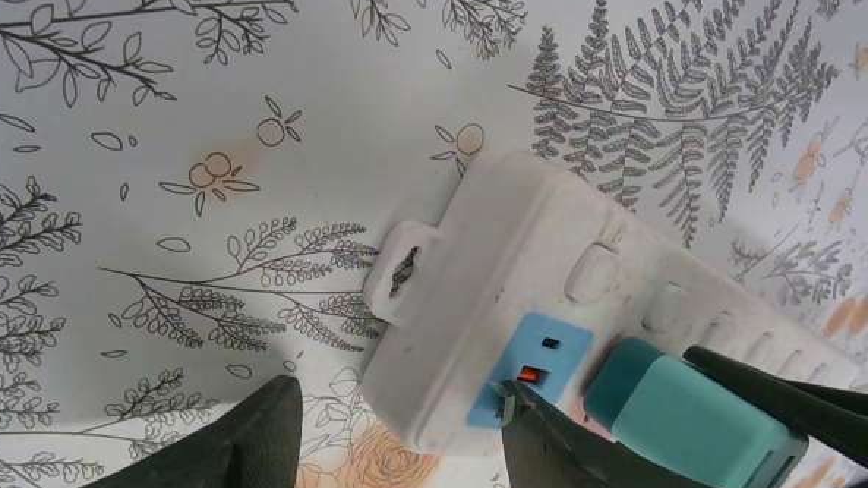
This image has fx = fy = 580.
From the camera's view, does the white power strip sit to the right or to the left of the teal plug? Left.
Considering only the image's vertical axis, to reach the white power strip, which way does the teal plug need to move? Up.
